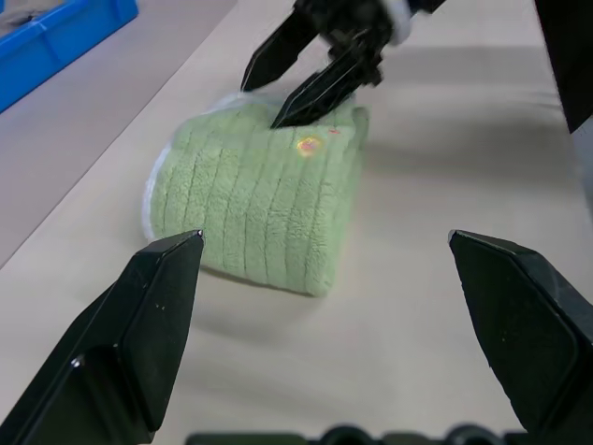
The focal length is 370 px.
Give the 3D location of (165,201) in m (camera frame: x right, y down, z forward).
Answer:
(-0.073, -0.012, 0.206)

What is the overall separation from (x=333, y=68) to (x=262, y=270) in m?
0.134

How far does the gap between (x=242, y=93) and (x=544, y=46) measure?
12.40 inches

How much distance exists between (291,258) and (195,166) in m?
0.074

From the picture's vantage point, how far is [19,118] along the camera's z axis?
391 mm

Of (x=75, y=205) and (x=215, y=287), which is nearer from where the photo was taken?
(x=215, y=287)

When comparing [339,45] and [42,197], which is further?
[42,197]

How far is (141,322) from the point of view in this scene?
64mm

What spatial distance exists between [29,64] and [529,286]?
1.705ft

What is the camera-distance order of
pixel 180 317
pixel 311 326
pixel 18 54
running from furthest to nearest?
pixel 18 54 > pixel 311 326 > pixel 180 317

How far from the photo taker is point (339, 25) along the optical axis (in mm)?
235

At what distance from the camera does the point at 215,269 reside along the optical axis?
0.742ft

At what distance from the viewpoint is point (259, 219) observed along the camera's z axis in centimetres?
19.1

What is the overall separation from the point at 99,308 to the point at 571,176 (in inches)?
11.80

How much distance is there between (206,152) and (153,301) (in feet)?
0.500

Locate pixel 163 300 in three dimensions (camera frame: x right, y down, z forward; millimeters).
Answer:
(-26, 15, 72)

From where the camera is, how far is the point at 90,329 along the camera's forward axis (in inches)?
2.39

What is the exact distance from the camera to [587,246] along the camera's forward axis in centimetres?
21.8

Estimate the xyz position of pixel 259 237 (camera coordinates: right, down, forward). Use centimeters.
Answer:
(-1.9, 0.8, 19.3)

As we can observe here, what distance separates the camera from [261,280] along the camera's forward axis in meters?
0.208

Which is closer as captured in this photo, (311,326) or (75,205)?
(311,326)

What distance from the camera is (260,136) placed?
0.703 ft

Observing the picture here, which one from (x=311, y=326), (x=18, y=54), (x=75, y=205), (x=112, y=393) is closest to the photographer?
(x=112, y=393)
